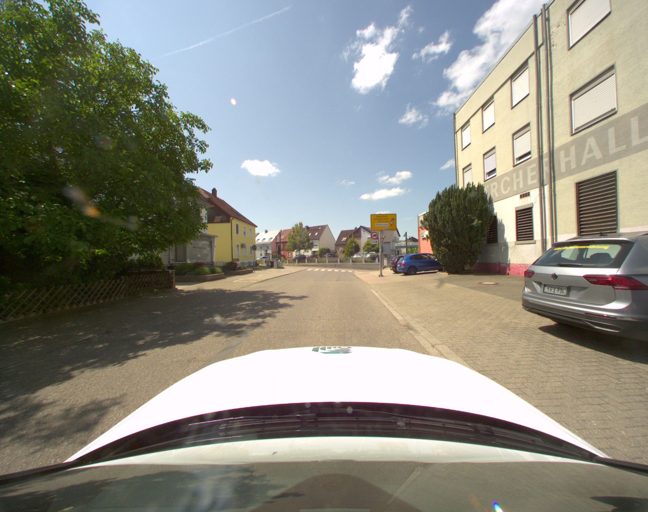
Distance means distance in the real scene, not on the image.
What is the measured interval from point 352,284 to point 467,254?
7076 mm

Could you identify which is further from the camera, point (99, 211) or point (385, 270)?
point (385, 270)

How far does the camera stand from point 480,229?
44.5 ft

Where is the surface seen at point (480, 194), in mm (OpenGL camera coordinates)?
(8852, 3444, -14121)

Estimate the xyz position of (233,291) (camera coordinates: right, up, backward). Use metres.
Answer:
(-4.77, -1.83, -12.11)

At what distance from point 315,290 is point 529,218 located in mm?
10624

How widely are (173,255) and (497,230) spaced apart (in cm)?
2421

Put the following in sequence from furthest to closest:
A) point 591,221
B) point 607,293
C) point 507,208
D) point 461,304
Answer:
1. point 507,208
2. point 591,221
3. point 461,304
4. point 607,293

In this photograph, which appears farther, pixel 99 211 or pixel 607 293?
pixel 99 211

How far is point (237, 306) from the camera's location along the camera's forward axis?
7.90m

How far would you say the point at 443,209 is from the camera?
13824mm

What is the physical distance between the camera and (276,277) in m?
20.5

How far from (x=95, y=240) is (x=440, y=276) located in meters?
15.2

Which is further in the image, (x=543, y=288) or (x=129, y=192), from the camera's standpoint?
(x=129, y=192)

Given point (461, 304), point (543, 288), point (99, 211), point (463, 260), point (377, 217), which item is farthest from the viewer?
point (377, 217)

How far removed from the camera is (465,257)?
1423cm

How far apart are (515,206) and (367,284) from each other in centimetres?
841

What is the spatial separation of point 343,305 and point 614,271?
5.56m

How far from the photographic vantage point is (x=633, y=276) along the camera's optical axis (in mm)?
3072

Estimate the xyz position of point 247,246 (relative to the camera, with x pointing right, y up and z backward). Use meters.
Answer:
(-13.25, 1.37, -39.63)

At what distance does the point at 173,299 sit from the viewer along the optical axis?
395 inches

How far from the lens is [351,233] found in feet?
240

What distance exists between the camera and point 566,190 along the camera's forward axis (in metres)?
9.59
